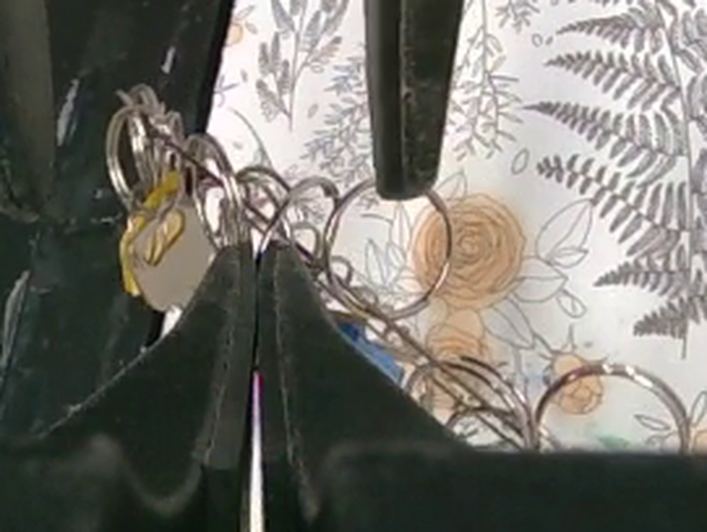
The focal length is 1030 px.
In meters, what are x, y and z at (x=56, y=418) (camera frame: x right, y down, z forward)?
(-0.117, 0.059, 0.404)

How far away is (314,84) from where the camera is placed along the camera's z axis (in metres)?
0.398

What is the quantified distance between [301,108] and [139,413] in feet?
1.048

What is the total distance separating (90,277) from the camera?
41.5 cm

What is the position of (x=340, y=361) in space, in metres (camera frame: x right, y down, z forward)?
(-0.001, 0.009, 0.100)

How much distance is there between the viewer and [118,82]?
0.436 metres

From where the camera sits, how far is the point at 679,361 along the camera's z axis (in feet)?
1.080

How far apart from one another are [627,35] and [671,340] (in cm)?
10.6

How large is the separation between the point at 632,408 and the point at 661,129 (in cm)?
9.2

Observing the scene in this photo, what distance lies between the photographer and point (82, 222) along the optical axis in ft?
1.387

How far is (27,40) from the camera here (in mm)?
113

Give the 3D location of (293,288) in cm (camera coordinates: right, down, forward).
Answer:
(-0.7, 0.2, 12.3)

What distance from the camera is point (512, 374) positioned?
1.135 feet

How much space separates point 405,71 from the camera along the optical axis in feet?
0.359

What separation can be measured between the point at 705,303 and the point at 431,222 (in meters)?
0.093

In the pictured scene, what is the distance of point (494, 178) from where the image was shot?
0.363 metres
